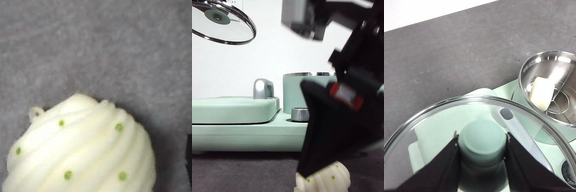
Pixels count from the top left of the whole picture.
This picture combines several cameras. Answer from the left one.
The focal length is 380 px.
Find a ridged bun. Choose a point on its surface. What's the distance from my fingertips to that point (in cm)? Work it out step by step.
Where the fingertips would meet: at (78, 148), depth ≈ 12.3 cm
Ridged bun: at (81, 173), depth ≈ 12.7 cm
Forward = object depth - fingertip depth = 12.7 - 12.3 = 0.4 cm
Right of the fingertips ≈ 0.1 cm
Down from the fingertips ≈ 0.9 cm
Straight-line distance = √(forward² + right² + down²) = √(0.4² + 0.1² + 0.9²) = 1.0 cm
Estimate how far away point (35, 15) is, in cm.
17.1
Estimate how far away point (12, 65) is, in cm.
16.6
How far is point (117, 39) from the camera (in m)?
0.170
